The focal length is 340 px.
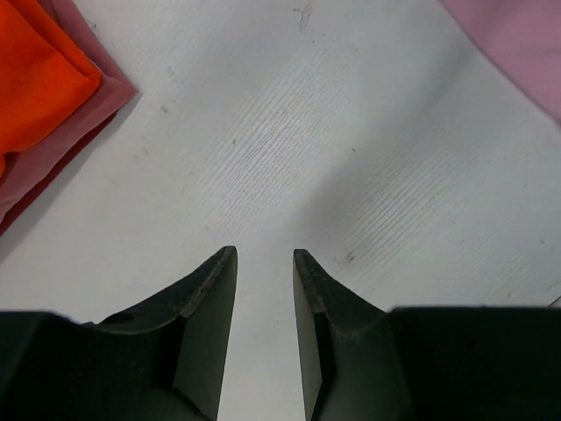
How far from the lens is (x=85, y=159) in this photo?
291mm

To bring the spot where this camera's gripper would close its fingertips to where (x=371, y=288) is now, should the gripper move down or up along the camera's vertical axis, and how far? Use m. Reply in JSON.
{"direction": "down", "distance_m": 0.042}

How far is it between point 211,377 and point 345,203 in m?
0.19

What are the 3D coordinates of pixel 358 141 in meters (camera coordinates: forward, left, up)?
(0.257, -0.061, 0.056)

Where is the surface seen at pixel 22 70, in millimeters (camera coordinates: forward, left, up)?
(212, 159, 91)

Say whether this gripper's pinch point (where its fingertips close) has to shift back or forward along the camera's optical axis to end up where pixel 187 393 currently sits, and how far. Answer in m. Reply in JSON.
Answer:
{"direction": "back", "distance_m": 0.077}

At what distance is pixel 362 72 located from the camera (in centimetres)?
24.8

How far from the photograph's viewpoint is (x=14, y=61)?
208 millimetres

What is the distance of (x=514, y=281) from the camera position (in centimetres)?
26.1

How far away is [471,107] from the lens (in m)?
0.24

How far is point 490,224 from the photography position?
25.6 centimetres

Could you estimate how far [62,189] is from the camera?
0.981ft

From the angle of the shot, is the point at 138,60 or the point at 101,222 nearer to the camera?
the point at 138,60

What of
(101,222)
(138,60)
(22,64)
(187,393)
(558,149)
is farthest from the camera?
(101,222)

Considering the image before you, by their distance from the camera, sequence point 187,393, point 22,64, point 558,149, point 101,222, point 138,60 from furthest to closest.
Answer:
point 101,222 → point 138,60 → point 558,149 → point 22,64 → point 187,393

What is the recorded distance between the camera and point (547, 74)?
231mm

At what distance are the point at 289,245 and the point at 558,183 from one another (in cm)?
20.2

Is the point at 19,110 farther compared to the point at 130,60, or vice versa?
the point at 130,60

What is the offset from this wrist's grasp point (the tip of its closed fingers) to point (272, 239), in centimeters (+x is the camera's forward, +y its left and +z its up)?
(13.2, -0.2, -0.3)

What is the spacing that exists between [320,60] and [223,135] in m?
0.09

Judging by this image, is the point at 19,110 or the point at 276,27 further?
the point at 276,27

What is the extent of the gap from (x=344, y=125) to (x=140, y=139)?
0.17 m

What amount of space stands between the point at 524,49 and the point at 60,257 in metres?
0.41

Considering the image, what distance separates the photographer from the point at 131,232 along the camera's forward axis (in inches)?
11.73

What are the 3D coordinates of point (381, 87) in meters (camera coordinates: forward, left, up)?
(0.248, -0.076, 0.093)

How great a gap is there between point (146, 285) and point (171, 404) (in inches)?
10.15

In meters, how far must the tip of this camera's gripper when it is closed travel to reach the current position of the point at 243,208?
0.13
